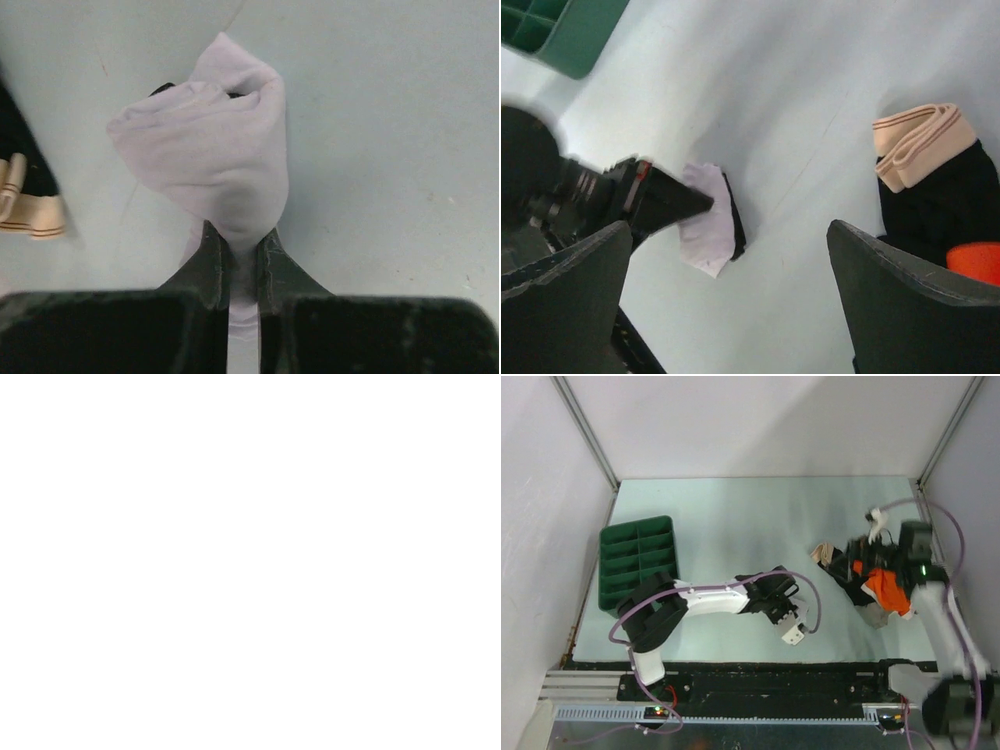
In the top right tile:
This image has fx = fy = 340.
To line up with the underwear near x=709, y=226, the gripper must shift left.
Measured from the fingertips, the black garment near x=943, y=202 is 20.9 cm away.
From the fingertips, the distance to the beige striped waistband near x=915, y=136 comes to 21.0 cm.
